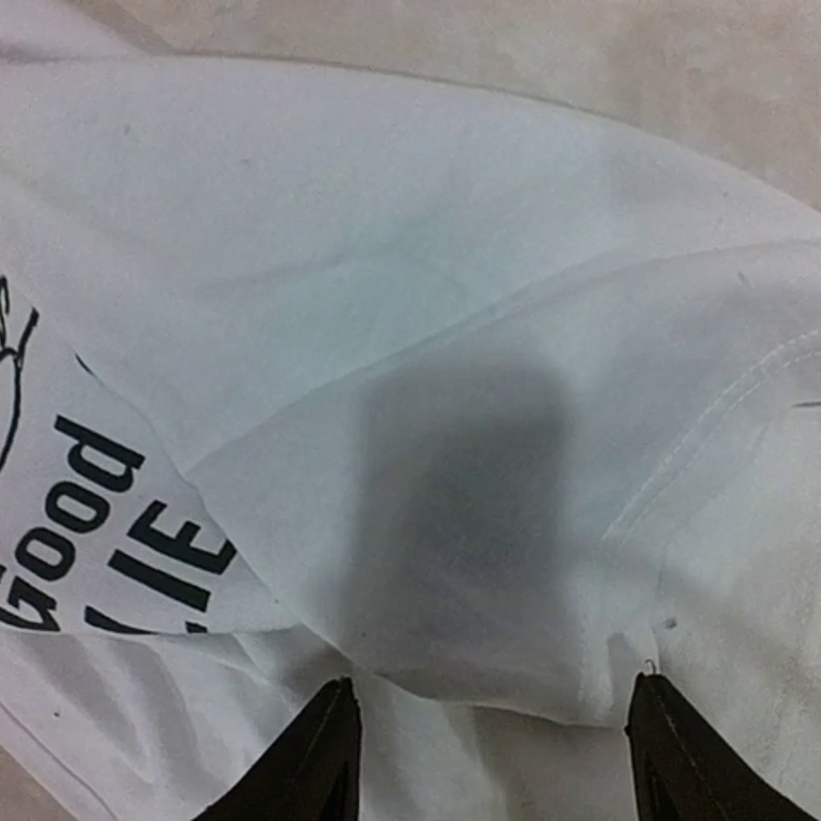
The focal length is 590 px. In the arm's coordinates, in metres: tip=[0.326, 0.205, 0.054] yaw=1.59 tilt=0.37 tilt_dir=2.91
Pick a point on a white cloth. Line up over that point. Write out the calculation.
White cloth: at (454, 342)
Where the gripper would land: (482, 641)
Offset right in the image ~ -0.004 m
Offset up in the image ~ 0.065 m
Image right, in the arm's axes = (cos(yaw), sin(yaw)) = (cos(1.59), sin(1.59)) = (-0.019, 1.000)
Image up, in the arm's axes = (-sin(yaw), cos(yaw)) = (-1.000, -0.019)
Move = offset right * image right + offset up * image up = -0.004 * (-0.019, 1.000) + 0.065 * (-1.000, -0.019) = (-0.065, -0.005) m
Target = tip + move = (0.326, 0.205) + (-0.065, -0.005) = (0.261, 0.200) m
Length of the move = sqrt((-0.065)**2 + (-0.005)**2) = 0.065 m
Lined up before the move (within 0.02 m)? 0.065 >= 0.02, so no
